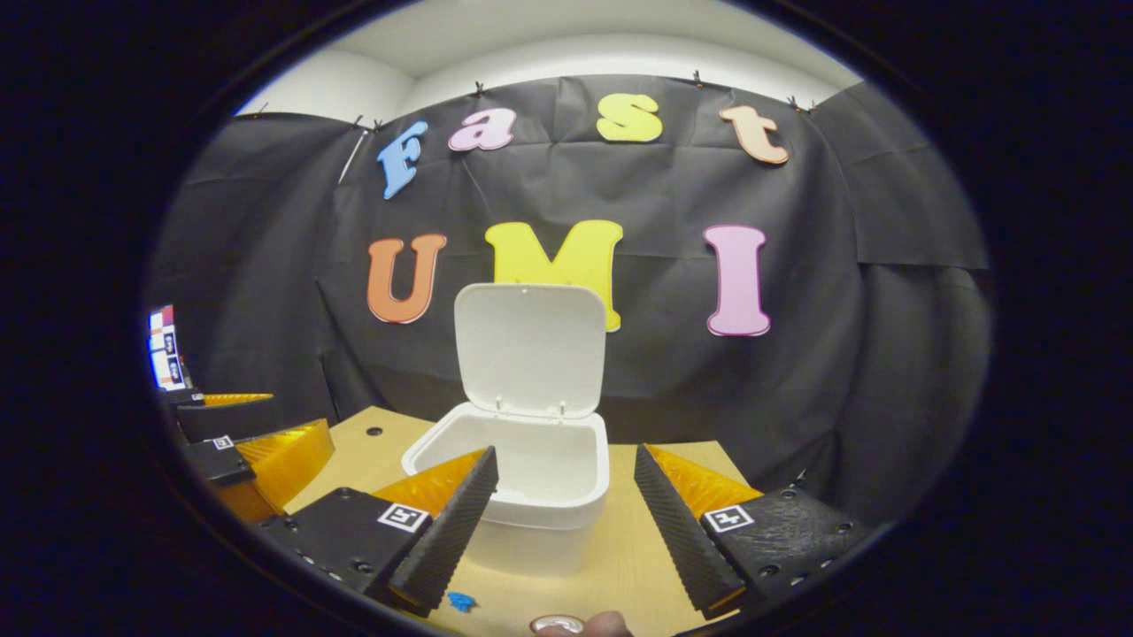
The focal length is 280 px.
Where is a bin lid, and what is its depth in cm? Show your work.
Position in the image: (528, 324)
Edges: (457, 347), (605, 352)
Apparent size = √((605 - 457)² + (352 - 347)²) = 148 px
Real size ≈ 19.1 cm
Distance from the camera = focal length × real size / apparent size = 280 × 19.1 / 148 = 36.1 cm
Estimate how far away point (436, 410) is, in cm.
76.8
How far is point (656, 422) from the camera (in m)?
0.69
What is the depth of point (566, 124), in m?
0.64
